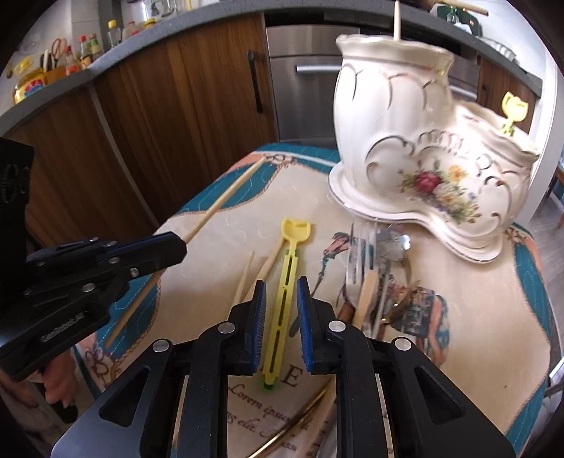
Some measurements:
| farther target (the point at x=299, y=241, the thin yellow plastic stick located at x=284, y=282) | point at x=299, y=241 |
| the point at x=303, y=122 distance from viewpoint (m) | 0.473 |
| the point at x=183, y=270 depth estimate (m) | 0.172 |
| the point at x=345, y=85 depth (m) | 0.114 |
